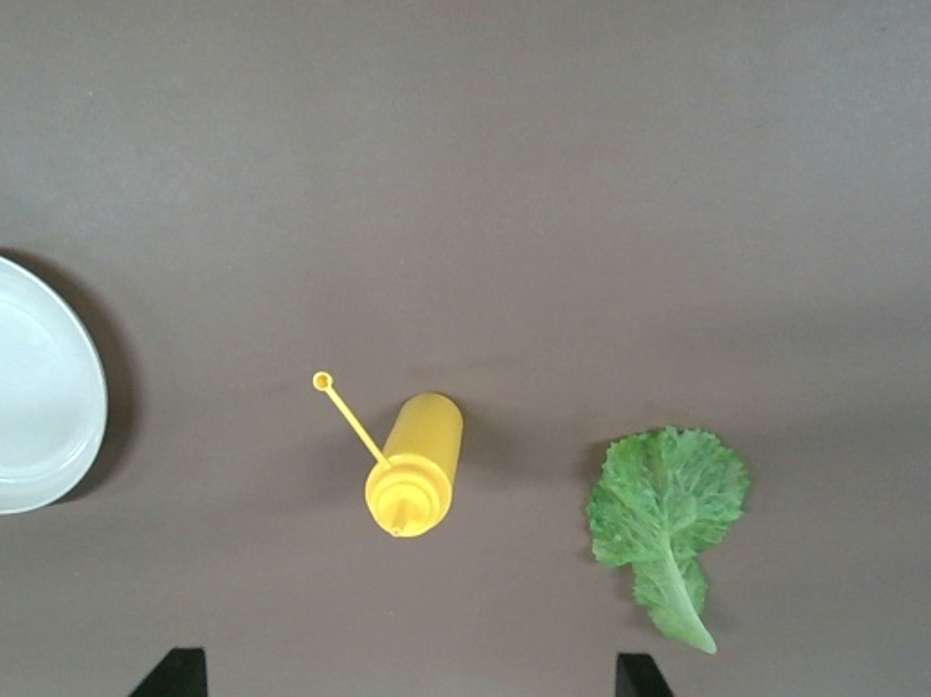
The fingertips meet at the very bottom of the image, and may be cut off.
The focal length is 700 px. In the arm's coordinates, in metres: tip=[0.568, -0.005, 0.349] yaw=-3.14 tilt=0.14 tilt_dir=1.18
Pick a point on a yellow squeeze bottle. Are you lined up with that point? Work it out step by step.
Yellow squeeze bottle: pixel (409, 488)
Spot straight below the gripper: (469, 380)
Offset right in the image: about -0.027 m
Offset up in the image: about -0.028 m
Image right, in the arm's axes = (cos(yaw), sin(yaw)) = (cos(-3.14), sin(-3.14)) = (-1.000, -0.002)
Image up, in the arm's axes = (-sin(yaw), cos(yaw)) = (0.002, -1.000)
Move = offset right * image right + offset up * image up = -0.027 * (-1.000, -0.002) + (-0.028) * (0.002, -1.000) = (0.027, 0.028) m
New position = tip + move = (0.568, -0.005) + (0.027, 0.028) = (0.595, 0.023) m
Distance to move = sqrt(0.027^2 + 0.028^2) = 0.039 m
Lined up (within 0.02 m)? 0.039 >= 0.02, so no
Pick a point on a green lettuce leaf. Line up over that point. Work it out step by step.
Green lettuce leaf: pixel (668, 494)
Spot straight below the gripper: (469, 380)
Offset right in the image: about 0.142 m
Offset up in the image: about -0.078 m
Image right, in the arm's axes = (cos(yaw), sin(yaw)) = (cos(-3.14), sin(-3.14)) = (-1.000, -0.002)
Image up, in the arm's axes = (-sin(yaw), cos(yaw)) = (0.002, -1.000)
Move = offset right * image right + offset up * image up = 0.142 * (-1.000, -0.002) + (-0.078) * (0.002, -1.000) = (-0.142, 0.078) m
New position = tip + move = (0.568, -0.005) + (-0.142, 0.078) = (0.426, 0.073) m
Distance to move = sqrt((-0.142)^2 + 0.078^2) = 0.162 m
Lined up before the move (within 0.02 m)? 0.162 >= 0.02, so no
